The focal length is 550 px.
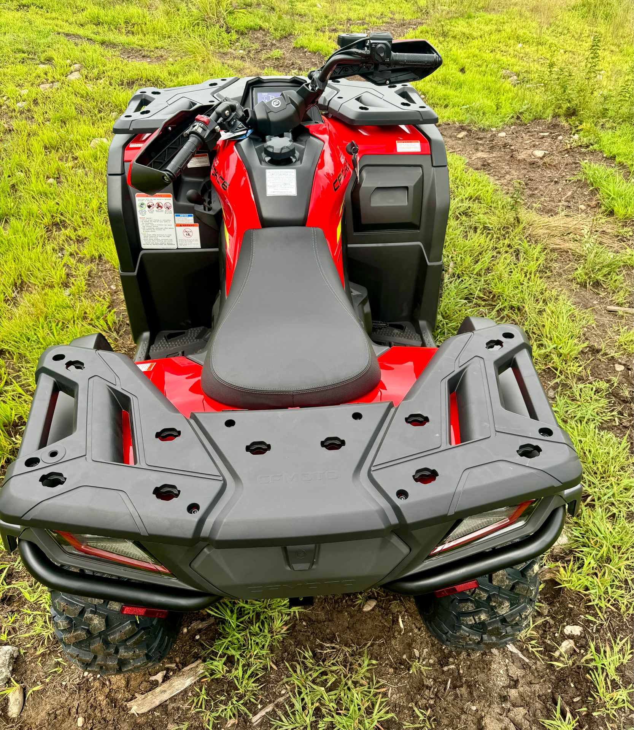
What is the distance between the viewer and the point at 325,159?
2.09m

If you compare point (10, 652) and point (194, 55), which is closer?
point (10, 652)

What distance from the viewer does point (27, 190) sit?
4.19 meters

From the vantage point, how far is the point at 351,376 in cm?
155

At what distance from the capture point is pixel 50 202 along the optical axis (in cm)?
406

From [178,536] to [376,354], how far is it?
3.32ft

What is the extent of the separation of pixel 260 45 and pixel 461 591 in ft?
23.7

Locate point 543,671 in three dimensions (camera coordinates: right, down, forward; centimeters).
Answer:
(77, 104, 189)

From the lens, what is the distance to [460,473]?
1.23 m

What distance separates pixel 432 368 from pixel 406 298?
133 cm

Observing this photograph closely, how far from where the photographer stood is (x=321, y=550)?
1.21 m

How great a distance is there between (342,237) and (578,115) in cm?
437

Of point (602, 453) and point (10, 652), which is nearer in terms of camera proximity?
point (10, 652)

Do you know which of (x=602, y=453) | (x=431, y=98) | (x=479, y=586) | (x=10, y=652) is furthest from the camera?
(x=431, y=98)

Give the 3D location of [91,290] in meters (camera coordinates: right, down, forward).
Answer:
(-1.42, -0.47, 3.48)

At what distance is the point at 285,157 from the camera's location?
201cm

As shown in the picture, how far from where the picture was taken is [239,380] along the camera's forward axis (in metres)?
1.54

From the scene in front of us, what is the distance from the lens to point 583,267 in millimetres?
3656

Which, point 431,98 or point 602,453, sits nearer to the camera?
point 602,453

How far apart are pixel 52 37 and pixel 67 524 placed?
7.46m

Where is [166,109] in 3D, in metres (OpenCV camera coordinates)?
(-0.71, -1.20, 2.60)

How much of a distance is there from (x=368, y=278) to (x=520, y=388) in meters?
1.39

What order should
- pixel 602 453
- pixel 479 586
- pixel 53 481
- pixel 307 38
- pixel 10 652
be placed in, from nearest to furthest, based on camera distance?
pixel 53 481 → pixel 479 586 → pixel 10 652 → pixel 602 453 → pixel 307 38
